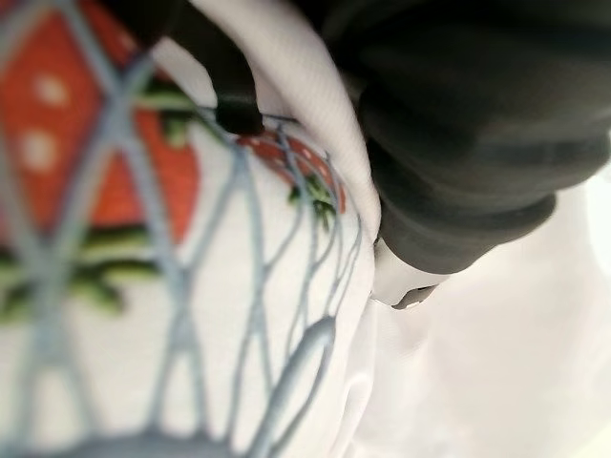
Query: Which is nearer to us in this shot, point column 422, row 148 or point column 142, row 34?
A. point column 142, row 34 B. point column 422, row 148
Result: A
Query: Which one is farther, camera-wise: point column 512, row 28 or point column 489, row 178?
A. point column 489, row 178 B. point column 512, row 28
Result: A
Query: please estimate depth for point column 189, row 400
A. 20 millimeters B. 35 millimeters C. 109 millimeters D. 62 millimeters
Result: D
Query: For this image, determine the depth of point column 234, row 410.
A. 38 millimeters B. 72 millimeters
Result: B
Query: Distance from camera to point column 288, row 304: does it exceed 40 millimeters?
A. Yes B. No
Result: A
